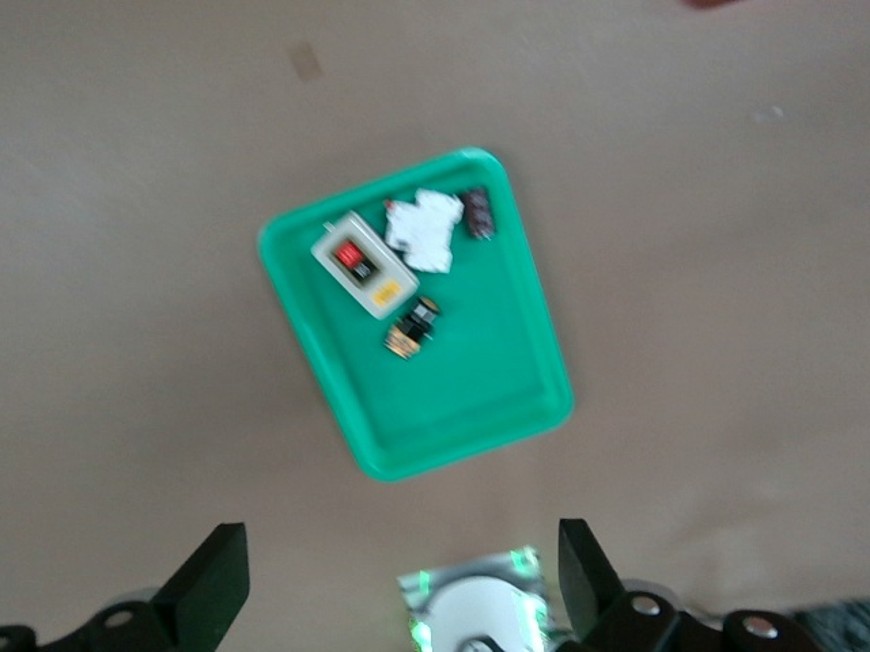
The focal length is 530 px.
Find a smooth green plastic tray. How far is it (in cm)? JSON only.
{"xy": [487, 386], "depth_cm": 62.5}
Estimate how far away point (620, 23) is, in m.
0.508
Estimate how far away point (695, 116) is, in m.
0.540
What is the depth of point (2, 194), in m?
0.526
